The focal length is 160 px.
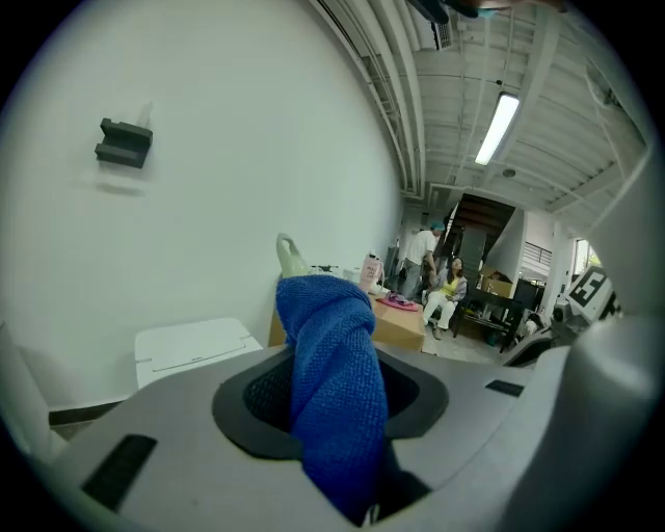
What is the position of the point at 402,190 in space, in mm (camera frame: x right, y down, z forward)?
(1483, -1587, 2833)

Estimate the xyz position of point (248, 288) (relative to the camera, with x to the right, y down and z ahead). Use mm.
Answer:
(-392, 96, 713)

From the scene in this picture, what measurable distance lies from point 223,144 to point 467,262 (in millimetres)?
3566

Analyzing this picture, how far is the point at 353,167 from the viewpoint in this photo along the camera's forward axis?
1.194 m

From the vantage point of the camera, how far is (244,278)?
681 mm

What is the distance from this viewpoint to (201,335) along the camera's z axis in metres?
0.417

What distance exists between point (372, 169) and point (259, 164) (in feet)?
4.419

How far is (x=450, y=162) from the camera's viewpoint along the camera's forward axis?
189.0 centimetres

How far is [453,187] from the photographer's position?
2182mm

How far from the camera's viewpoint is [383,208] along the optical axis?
6.968 ft

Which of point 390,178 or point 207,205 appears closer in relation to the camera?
point 207,205

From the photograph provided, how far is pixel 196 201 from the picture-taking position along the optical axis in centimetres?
42.0

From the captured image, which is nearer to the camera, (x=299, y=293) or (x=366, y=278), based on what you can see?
(x=299, y=293)

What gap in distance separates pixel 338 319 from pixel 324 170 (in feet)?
3.524

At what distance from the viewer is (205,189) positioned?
43.1cm

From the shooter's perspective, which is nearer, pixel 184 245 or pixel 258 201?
pixel 184 245

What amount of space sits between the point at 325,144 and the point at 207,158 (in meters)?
0.726
